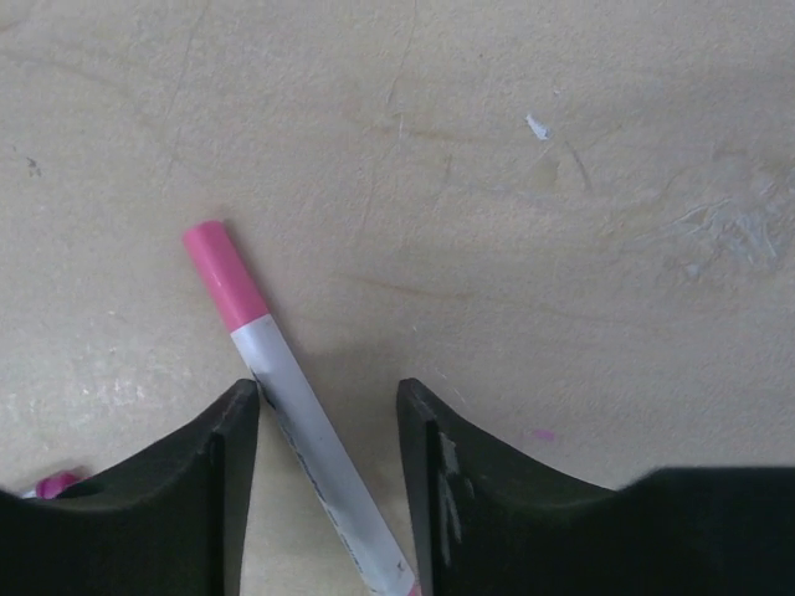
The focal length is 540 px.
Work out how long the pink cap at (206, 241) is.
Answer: 0.029 m
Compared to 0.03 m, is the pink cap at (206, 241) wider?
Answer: no
